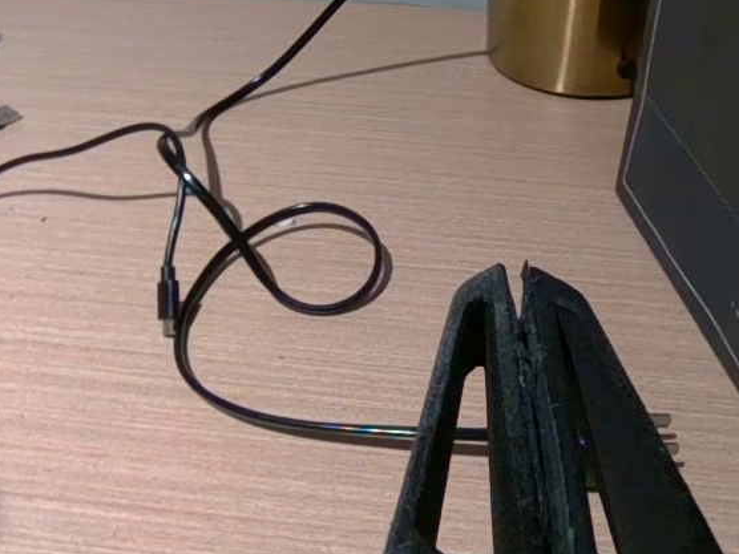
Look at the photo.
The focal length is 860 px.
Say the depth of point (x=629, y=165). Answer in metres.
0.405
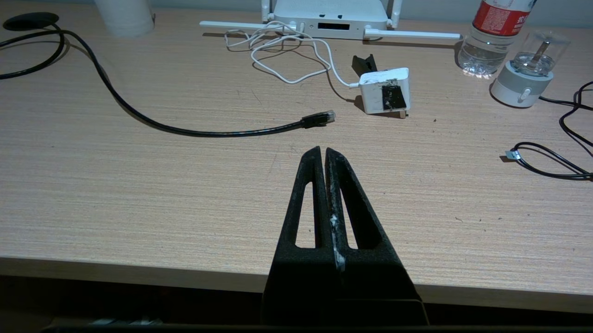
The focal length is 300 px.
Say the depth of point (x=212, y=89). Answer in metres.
0.429
